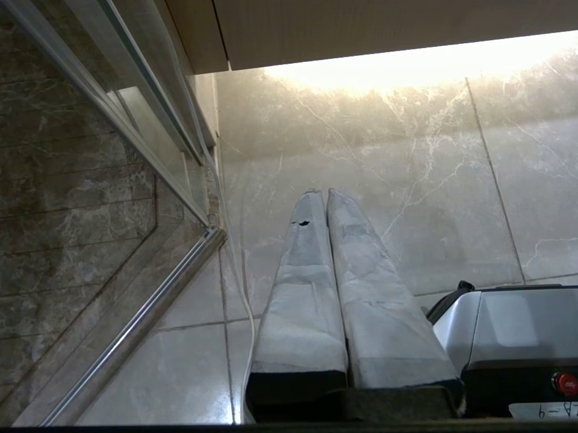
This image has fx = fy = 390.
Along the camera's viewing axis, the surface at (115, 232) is 75.1 centimeters out.
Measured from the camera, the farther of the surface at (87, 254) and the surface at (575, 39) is the surface at (575, 39).
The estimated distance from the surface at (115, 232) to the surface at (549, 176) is 89.6 centimeters.
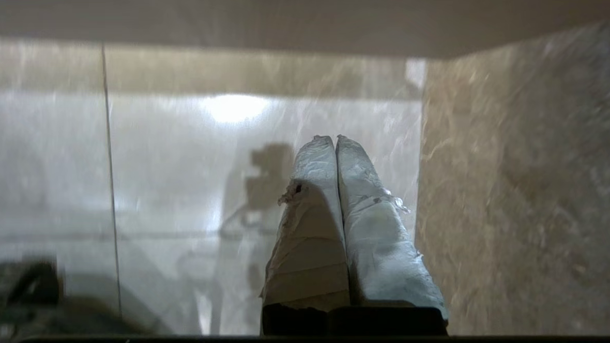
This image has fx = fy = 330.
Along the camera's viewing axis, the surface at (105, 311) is 61.2 centimeters out.
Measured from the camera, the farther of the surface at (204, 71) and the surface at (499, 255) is the surface at (204, 71).
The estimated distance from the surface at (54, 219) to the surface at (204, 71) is 36.7 centimeters.
